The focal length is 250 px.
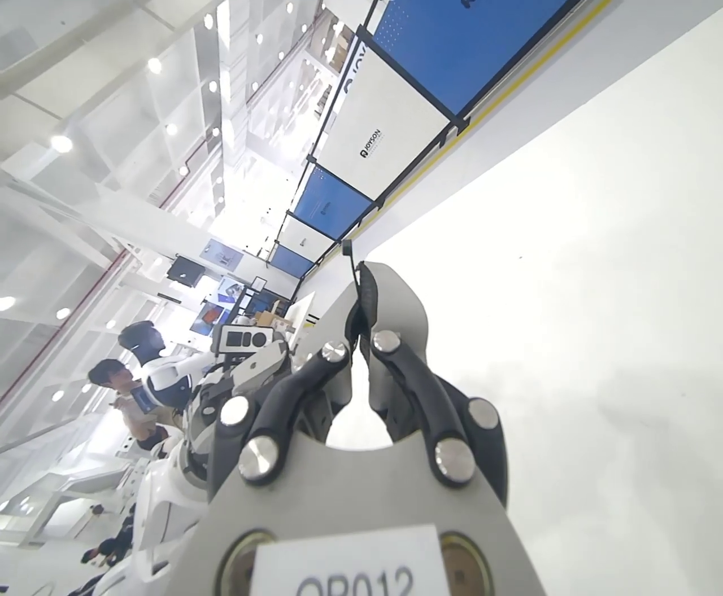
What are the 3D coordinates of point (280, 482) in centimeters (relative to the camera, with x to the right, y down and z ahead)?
(-2.2, 4.5, 5.6)

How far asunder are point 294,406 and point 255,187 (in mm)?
5872

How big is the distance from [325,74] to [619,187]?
615.4 centimetres

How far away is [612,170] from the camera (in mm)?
266

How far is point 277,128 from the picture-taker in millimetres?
4943

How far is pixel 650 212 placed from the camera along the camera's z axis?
0.720ft

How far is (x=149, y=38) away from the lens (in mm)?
2703

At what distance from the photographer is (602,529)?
0.158m

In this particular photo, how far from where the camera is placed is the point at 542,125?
124.6cm

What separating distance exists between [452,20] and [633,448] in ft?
6.755

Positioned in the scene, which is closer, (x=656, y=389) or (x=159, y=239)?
(x=656, y=389)

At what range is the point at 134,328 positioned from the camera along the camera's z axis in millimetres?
1296

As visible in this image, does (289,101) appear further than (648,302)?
Yes

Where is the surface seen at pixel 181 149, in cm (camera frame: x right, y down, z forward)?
(-322.6, -212.2, 409.2)

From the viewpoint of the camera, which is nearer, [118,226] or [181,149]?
[118,226]

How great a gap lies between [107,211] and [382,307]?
4454 millimetres

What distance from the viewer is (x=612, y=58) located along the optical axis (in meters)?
1.077
